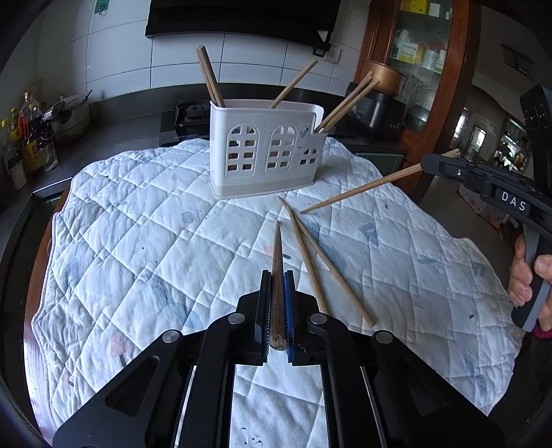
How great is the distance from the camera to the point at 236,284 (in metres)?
0.218

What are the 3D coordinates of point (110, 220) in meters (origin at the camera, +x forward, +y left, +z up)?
(0.248, 0.253, 0.004)

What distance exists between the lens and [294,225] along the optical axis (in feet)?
0.970

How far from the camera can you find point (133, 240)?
234 millimetres

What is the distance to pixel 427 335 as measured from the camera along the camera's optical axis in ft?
0.625

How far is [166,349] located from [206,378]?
0.020m

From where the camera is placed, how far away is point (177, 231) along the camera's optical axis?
0.260 m

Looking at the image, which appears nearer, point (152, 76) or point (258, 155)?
point (258, 155)

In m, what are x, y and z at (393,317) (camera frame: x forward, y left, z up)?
(0.210, -0.138, -0.114)

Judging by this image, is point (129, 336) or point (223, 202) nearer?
point (129, 336)

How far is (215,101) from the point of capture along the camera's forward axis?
0.755 feet

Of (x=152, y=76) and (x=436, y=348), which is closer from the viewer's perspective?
(x=436, y=348)

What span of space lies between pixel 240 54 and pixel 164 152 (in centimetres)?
73.2

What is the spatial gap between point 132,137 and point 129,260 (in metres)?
0.546

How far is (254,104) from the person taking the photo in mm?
296

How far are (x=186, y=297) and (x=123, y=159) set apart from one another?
15.34 inches

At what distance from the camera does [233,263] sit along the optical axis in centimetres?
23.9
